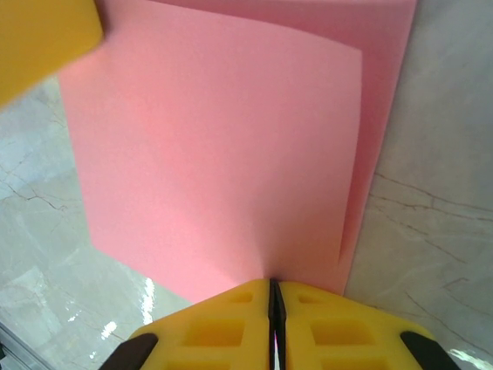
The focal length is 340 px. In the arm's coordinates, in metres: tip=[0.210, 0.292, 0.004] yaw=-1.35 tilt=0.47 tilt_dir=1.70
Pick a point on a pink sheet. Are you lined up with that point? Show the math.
Pink sheet: at (228, 118)
Spot straight below the gripper: (278, 296)
Gap right in the picture ≈ -0.012 m
Gap up in the picture ≈ 0.049 m
Picture right, in the arm's axes = (cos(yaw), sin(yaw)) = (cos(-1.35), sin(-1.35)) = (0.219, -0.976)
Picture up, in the arm's axes = (-sin(yaw), cos(yaw)) = (0.976, 0.219)
Move = gap right × picture right + gap up × picture up = -0.012 × (0.219, -0.976) + 0.049 × (0.976, 0.219) = (0.045, 0.022) m
Target = tip + move = (0.210, 0.292) + (0.045, 0.022) = (0.255, 0.314) m
Distance to move = √(0.045² + 0.022²) = 0.050 m
Lined up (within 0.02 m)? 0.050 ≥ 0.02, so no
